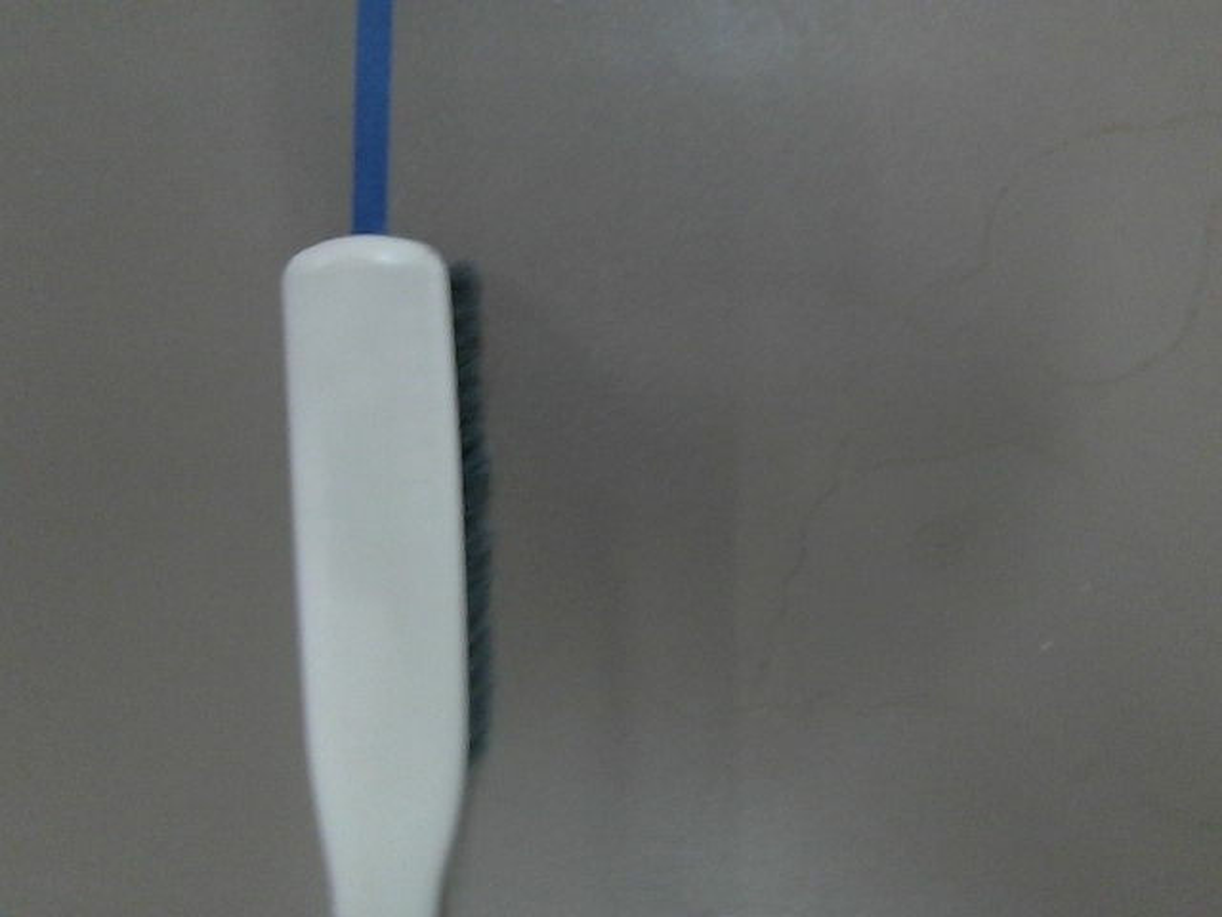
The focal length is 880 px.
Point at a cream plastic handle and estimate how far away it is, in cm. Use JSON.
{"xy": [367, 297], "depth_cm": 23.8}
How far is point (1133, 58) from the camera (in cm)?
24.0
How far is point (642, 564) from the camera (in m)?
0.26
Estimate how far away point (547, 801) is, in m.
0.26
